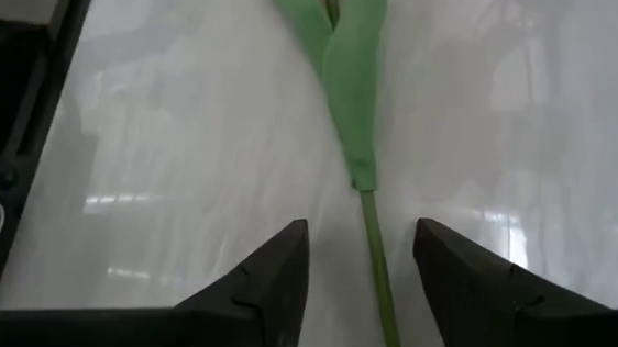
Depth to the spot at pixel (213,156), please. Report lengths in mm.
Approximately 117 mm.
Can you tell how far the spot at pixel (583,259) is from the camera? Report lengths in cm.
Around 8.8 cm.
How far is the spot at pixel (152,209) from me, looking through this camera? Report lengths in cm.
Depth: 11.8 cm.
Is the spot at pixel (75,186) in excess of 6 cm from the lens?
Yep.
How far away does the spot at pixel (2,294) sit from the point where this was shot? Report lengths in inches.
I'd estimate 4.7 in.
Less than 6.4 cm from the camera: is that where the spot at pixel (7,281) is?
Nope.
